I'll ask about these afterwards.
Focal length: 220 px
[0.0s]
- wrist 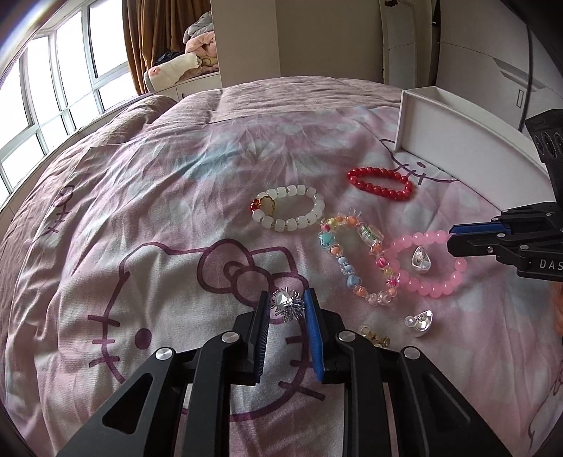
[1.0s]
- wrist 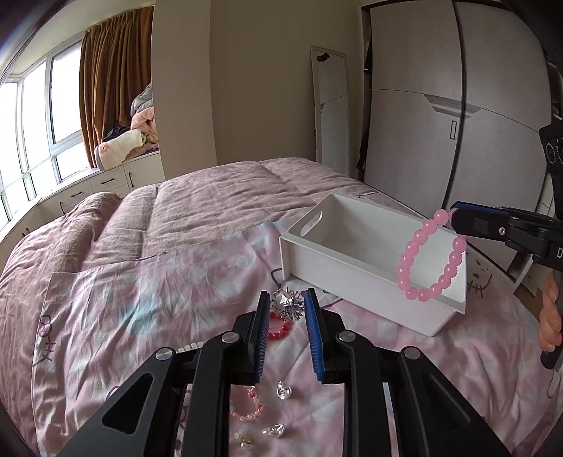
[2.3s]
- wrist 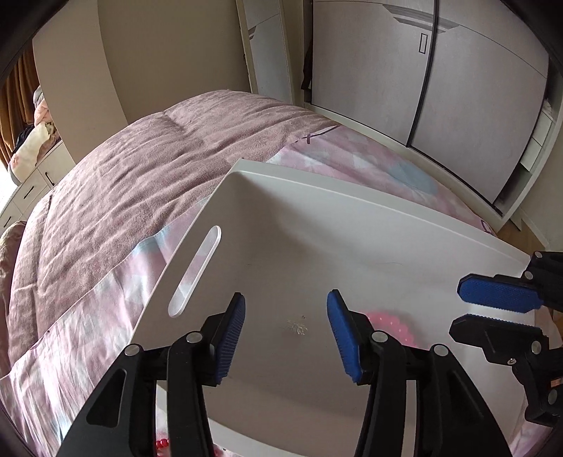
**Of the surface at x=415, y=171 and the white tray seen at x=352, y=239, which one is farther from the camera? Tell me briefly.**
Looks like the surface at x=415, y=171.

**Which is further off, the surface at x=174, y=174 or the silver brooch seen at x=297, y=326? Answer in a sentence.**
The surface at x=174, y=174, it's more distant.

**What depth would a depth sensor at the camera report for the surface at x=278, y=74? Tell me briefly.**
Roughly 128.5 centimetres from the viewpoint.

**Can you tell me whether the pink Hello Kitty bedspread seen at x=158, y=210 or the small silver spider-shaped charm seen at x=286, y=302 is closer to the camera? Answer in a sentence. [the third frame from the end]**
The small silver spider-shaped charm is nearer.

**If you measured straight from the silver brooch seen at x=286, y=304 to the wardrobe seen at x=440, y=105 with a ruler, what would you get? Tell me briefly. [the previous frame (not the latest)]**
Around 175.4 centimetres.

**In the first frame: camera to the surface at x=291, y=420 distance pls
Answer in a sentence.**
The surface at x=291, y=420 sits about 8.7 centimetres away.

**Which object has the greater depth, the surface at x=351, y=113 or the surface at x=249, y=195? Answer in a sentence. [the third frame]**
The surface at x=351, y=113 is further away.

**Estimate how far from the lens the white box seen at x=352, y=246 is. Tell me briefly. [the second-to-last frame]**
Somewhere near 44.8 centimetres.

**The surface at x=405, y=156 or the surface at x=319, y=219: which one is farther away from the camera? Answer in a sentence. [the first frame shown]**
The surface at x=405, y=156, it's more distant.

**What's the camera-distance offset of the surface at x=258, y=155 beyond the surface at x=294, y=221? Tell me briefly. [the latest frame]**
by 12.5 centimetres

